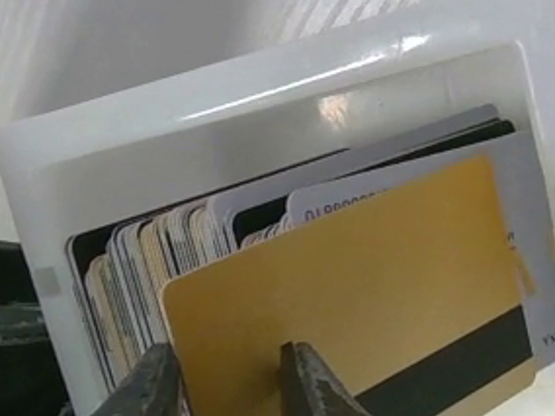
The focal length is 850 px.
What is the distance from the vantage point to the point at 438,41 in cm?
17.4

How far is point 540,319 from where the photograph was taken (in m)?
0.187

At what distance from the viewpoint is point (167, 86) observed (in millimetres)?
175

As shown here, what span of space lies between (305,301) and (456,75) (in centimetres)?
6.1

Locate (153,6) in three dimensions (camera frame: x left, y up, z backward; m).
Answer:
(0.036, 0.057, -0.243)

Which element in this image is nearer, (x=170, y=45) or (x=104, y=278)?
(x=104, y=278)

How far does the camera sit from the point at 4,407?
18.4cm

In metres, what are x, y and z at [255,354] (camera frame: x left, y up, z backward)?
(0.004, -0.025, -0.141)

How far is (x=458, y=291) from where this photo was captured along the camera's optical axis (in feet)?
0.558

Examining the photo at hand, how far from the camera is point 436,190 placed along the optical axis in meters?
0.168

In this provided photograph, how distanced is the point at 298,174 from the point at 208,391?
0.054m

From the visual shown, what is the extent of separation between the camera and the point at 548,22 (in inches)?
6.92

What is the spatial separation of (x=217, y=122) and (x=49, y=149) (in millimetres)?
35

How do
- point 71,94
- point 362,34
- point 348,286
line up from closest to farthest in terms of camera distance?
point 348,286 → point 362,34 → point 71,94

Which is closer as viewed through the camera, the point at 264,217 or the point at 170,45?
the point at 264,217

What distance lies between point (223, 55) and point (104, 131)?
0.072 meters

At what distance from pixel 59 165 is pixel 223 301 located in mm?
56

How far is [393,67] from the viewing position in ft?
0.570

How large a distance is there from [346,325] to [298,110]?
0.048 meters

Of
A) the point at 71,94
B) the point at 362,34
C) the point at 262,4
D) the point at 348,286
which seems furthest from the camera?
the point at 71,94

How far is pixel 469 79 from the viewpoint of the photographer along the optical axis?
6.93 inches

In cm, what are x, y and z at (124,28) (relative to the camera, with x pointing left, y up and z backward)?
(4.5, 5.2, -24.8)
